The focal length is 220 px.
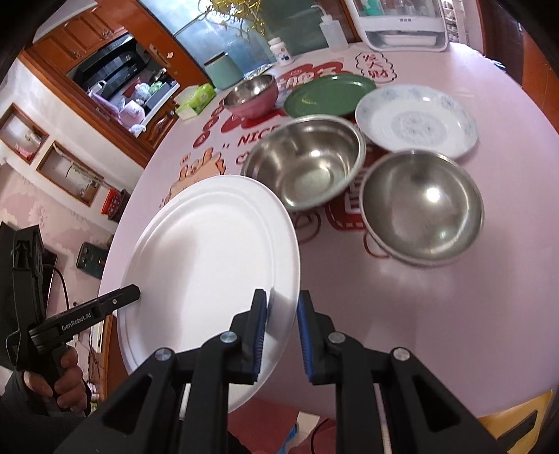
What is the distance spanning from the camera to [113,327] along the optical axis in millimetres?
1017

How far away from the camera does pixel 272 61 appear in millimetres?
628

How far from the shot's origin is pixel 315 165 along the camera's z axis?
0.28 m

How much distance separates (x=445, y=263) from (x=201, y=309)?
0.20 m

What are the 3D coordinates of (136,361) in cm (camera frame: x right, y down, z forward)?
(-14.0, 12.7, 14.3)

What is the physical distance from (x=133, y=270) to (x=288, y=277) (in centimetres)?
20.8

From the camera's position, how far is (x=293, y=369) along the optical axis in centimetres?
17.7

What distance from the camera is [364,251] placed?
0.666 ft

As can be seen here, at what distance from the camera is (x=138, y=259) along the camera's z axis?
8.73 inches

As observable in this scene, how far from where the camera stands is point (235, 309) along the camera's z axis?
0.15m

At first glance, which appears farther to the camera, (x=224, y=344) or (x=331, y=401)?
(x=331, y=401)

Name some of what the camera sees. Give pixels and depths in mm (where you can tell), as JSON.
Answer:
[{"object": "patterned plate", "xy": [416, 121], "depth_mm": 236}, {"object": "smaller steel bowl", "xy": [422, 206], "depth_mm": 161}, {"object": "large steel bowl", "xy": [304, 161], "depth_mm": 290}, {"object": "green plate", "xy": [329, 94], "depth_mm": 348}, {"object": "pink-sided bowl", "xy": [252, 94]}]

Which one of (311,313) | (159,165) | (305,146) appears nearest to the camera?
(311,313)

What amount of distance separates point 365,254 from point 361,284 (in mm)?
31

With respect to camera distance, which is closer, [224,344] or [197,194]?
[224,344]

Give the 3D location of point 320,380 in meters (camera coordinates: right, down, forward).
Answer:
(0.015, 0.056, 0.063)

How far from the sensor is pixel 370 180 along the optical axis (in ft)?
0.57

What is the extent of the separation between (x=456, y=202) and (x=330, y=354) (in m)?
0.16
